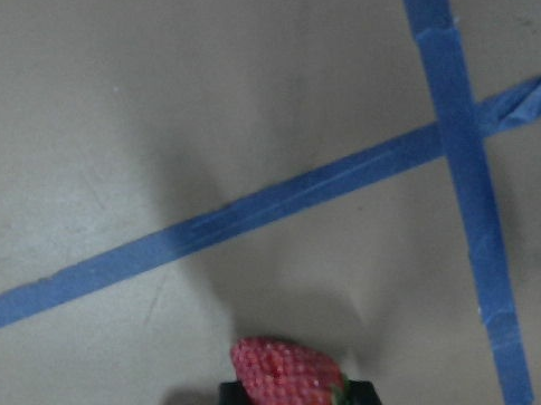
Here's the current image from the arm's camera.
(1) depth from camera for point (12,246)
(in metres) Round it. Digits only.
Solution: 0.14
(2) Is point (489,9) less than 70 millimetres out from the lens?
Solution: no
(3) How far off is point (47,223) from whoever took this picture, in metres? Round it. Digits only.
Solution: 0.14
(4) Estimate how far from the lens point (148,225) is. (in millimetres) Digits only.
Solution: 140
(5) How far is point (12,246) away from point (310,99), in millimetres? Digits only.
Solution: 89
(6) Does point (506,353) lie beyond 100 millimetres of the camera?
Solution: yes
